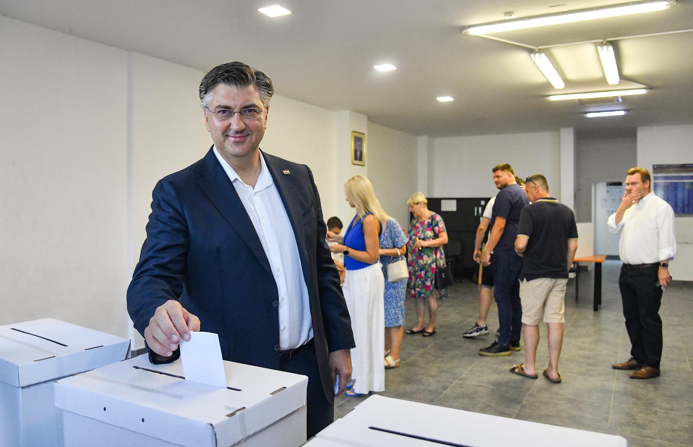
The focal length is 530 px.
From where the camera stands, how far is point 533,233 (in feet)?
14.6

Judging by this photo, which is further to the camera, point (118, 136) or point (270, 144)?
point (270, 144)

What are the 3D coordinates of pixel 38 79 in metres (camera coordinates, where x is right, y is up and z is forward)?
(-2.65, 1.24, 4.56)

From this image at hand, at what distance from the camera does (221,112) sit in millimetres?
1446

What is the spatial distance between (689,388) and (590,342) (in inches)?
59.4

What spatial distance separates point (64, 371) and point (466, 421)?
95cm

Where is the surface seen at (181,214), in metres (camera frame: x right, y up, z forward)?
(-0.44, 0.02, 1.40)

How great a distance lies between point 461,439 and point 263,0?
3912 mm

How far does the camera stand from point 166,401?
3.03 feet

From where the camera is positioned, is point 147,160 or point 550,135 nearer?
point 147,160

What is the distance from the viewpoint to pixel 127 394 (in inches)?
37.6

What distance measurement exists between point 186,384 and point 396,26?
4.30 m

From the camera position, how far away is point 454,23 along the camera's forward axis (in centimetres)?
466

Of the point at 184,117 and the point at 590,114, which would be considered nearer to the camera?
the point at 184,117

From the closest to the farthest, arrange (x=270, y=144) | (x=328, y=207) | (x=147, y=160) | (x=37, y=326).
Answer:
(x=37, y=326), (x=147, y=160), (x=270, y=144), (x=328, y=207)

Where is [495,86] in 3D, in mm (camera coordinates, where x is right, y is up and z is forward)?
(2025, 1863, 7203)

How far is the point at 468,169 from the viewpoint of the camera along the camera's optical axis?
12672 millimetres

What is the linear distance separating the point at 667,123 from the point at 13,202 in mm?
11485

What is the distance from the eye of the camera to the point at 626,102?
8.62m

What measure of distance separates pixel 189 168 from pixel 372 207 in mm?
2839

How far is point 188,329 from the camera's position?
104 centimetres

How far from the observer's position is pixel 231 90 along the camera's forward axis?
144 cm

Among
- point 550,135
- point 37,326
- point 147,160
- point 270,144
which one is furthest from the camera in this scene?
point 550,135
